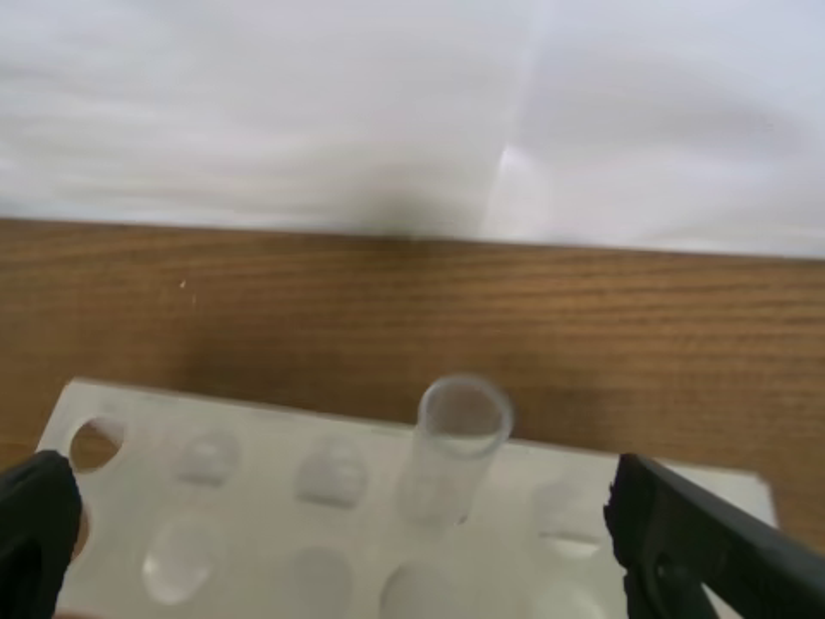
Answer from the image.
**fingertips to the test tube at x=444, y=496, forward component along the gripper's pointing direction only (cm)? Return JSON.**
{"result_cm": 2.4}

**What side-to-side motion aligns the claw with the test tube (cm)? Return JSON. Use signs: + is left.**
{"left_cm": -2.2}

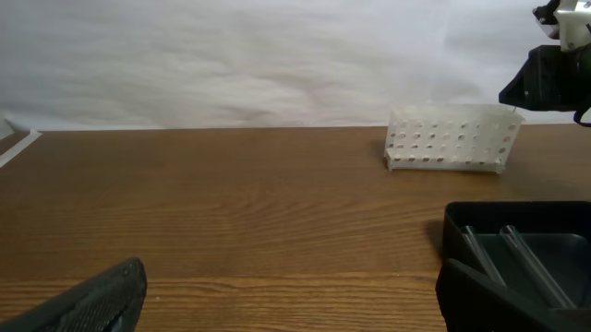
**fingertips to the test tube at x=552, y=293, forward component along the gripper's pointing direction only (cm)? Return JSON.**
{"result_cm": 13.2}

**What side-to-side motion aligns the claw with the test tube at x=552, y=293 (cm)? Return JSON. Count left as positive.**
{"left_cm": -24.3}

